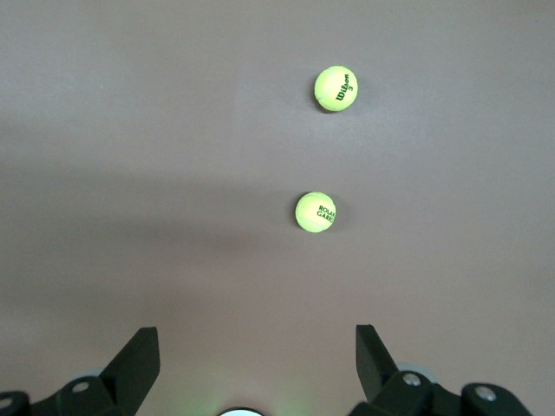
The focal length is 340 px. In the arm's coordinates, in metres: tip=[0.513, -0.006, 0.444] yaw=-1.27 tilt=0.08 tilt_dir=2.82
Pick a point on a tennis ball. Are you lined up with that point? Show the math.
Tennis ball: pixel (336, 87)
Going straight down, the gripper lands at: (281, 198)
Offset right in the picture ≈ 0.087 m
Offset up in the picture ≈ 0.180 m
Picture right, in the arm's axes = (cos(yaw), sin(yaw)) = (cos(-1.27), sin(-1.27)) = (0.296, -0.955)
Picture up, in the arm's axes = (-sin(yaw), cos(yaw)) = (0.955, 0.296)
Move = offset right · picture right + offset up · picture up = 0.087 · (0.296, -0.955) + 0.180 · (0.955, 0.296) = (0.198, -0.030) m
Target = tip + move = (0.513, -0.006) + (0.198, -0.030) = (0.711, -0.036) m
Length of the move = √(0.198² + (-0.030)²) = 0.200 m
Lined up (within 0.02 m)? 0.200 ≥ 0.02, so no
